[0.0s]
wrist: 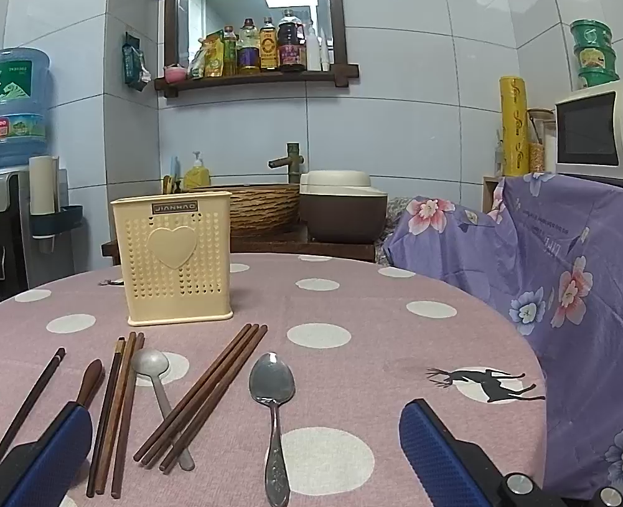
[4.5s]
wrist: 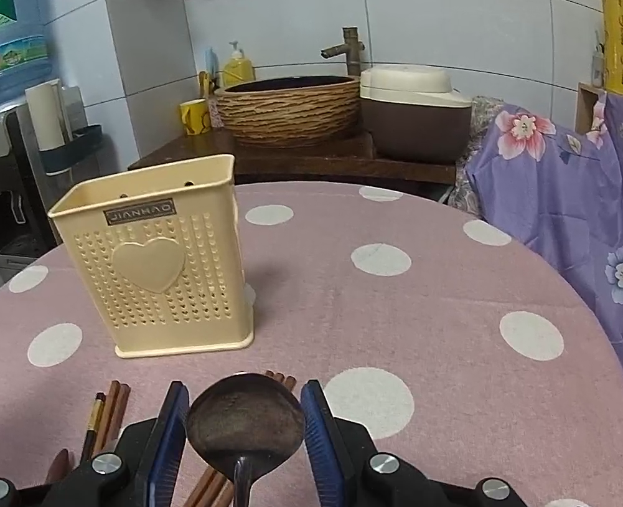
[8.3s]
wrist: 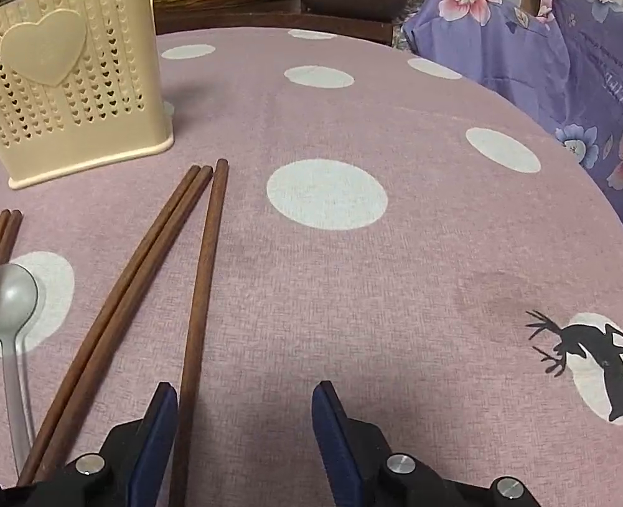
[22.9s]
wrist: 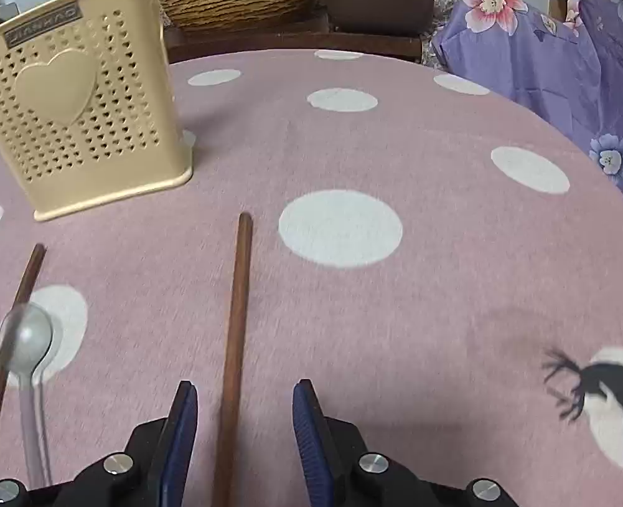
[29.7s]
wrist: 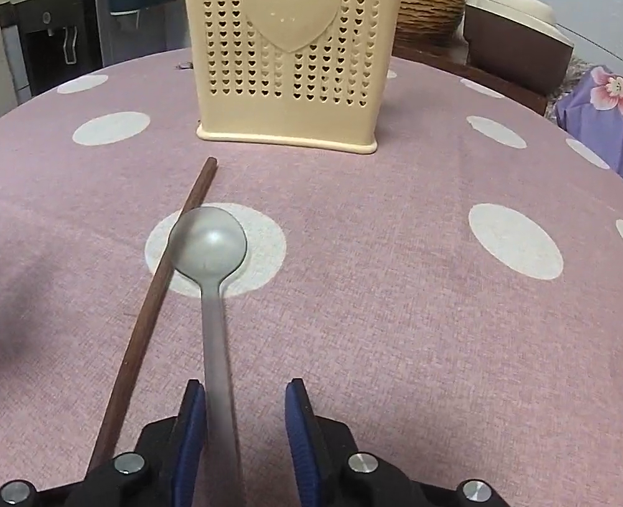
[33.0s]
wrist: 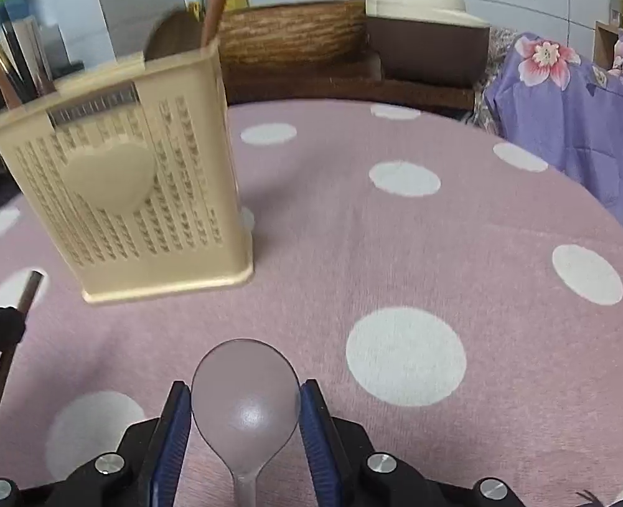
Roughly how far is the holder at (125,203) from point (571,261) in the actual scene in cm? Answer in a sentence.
The vector from the holder at (125,203) to point (571,261) has a length of 33.4 cm.
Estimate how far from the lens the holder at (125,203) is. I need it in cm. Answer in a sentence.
The distance between the lens and the holder at (125,203) is 20.6 cm.
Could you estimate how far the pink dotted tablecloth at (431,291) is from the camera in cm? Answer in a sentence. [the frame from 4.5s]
The camera sees the pink dotted tablecloth at (431,291) at a depth of 38.9 cm.
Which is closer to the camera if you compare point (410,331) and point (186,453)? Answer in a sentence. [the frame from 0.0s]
Of point (410,331) and point (186,453), the camera is closer to point (186,453).
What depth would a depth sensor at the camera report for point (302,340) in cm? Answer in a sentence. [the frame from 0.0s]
From where the picture was taken, point (302,340) is about 40.9 cm away.
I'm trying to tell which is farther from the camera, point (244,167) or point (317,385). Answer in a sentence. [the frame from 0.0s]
Of point (244,167) and point (317,385), the one with the larger depth is point (244,167).
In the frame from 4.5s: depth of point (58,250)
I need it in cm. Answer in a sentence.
The distance from the camera to point (58,250) comes out to 52.1 cm.
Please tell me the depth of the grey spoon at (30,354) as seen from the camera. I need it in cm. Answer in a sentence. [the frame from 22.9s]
The grey spoon at (30,354) appears at a camera distance of 15.0 cm.
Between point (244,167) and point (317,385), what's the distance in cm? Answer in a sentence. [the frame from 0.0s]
The distance of point (244,167) from point (317,385) is about 123.0 cm.
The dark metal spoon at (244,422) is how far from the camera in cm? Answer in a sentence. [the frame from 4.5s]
The dark metal spoon at (244,422) appears at a camera distance of 10.0 cm.
